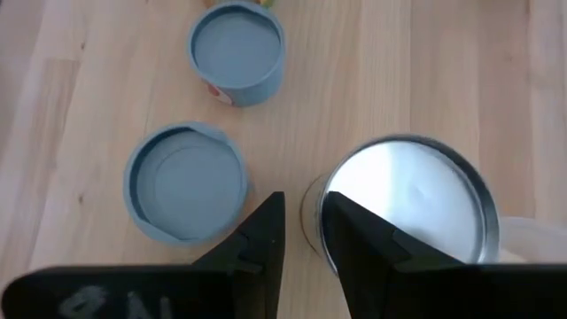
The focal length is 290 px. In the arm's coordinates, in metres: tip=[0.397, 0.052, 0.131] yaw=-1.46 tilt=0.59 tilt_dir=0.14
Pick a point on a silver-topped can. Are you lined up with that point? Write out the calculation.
Silver-topped can: at (408, 178)
Going straight down, the gripper lands at: (303, 215)
Error right in the picture ≈ 0.038 m
Error up in the picture ≈ 0.012 m
Picture right, in the arm's axes = (cos(yaw), sin(yaw)) = (cos(-1.46), sin(-1.46)) = (0.111, -0.994)
Picture up, in the arm's axes = (-sin(yaw), cos(yaw)) = (0.994, 0.111)
Move = error right · picture right + error up · picture up = 0.038 · (0.111, -0.994) + 0.012 · (0.994, 0.111) = (0.016, -0.036) m
Goal = tip + move = (0.397, 0.052) + (0.016, -0.036) = (0.413, 0.016) m
Length of the move = √(0.016² + (-0.036)²) = 0.039 m
Lined up (within 0.02 m)? 0.039 ≥ 0.02, so no
